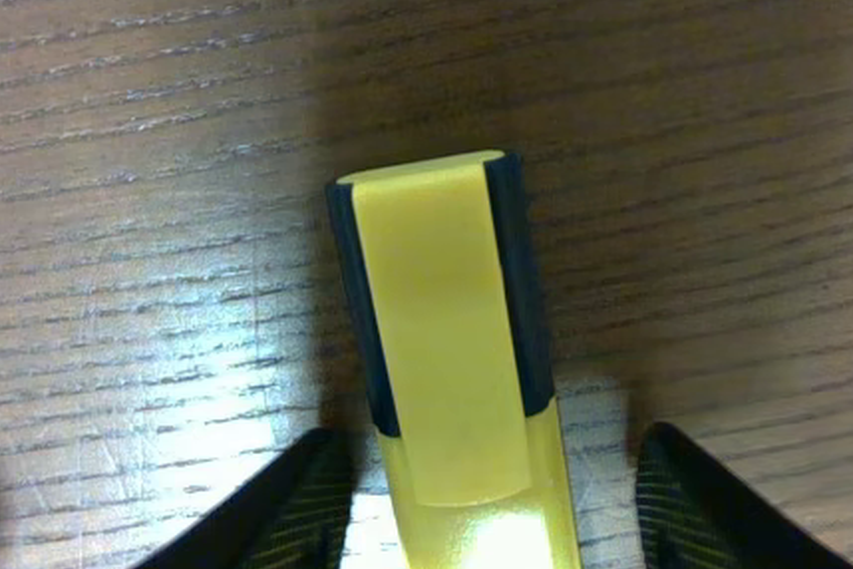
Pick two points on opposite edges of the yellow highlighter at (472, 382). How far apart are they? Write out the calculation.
True size ≈ 2.2 cm
Edges: (371, 398), (550, 371)
Size in the image = sqrt((550 - 371)^2 + (398 - 371)^2) = 181 px
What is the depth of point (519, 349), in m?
0.075
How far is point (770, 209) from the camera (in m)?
0.092
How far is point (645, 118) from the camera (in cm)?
8.8
